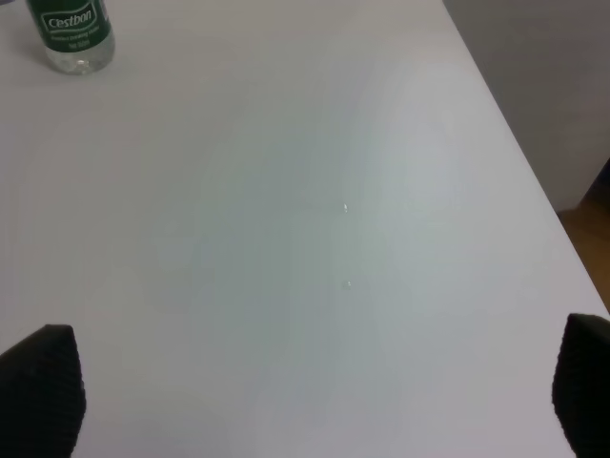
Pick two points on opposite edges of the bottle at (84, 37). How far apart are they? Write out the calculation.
Actual span ≈ 6.0 cm
Edge pixels: (40, 37), (113, 37)
Span in pixels = 113 − 40 = 73 px
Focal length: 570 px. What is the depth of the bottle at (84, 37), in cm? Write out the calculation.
Depth = focal length × actual span ÷ span in pixels = 570 × 6.0 ÷ 73 = 46.8 cm
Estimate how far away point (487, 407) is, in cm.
35.2
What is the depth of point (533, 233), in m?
0.429
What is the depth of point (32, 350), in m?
0.102
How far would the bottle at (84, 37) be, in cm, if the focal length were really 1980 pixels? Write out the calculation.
Depth = focal length × actual span ÷ span in pixels = 1980 × 6.0 ÷ 73 = 162.7 cm
